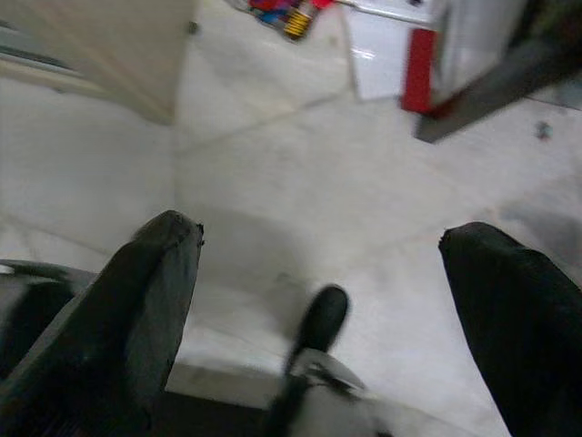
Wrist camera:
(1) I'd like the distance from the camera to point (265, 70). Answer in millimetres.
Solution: 644
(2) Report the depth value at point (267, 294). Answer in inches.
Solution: 25.6
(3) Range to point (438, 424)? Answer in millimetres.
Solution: 654
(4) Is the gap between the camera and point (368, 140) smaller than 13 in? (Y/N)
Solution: N.
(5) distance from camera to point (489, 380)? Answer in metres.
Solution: 0.079
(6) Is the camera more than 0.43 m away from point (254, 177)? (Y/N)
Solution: Y.
